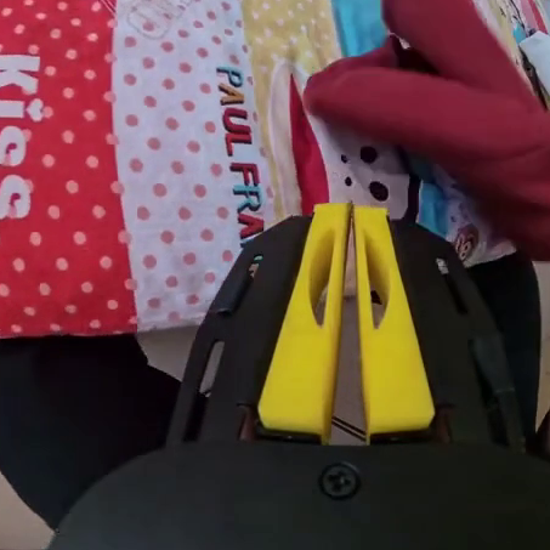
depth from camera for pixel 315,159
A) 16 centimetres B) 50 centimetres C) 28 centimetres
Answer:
C
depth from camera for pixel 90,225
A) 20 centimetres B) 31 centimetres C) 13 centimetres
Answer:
A
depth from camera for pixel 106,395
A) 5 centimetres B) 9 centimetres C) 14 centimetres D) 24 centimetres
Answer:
D
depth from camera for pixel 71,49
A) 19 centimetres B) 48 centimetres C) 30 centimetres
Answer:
A
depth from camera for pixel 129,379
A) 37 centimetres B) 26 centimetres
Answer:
B
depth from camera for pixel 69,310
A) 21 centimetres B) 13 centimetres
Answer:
A
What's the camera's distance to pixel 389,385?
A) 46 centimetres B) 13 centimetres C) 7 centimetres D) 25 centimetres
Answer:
C
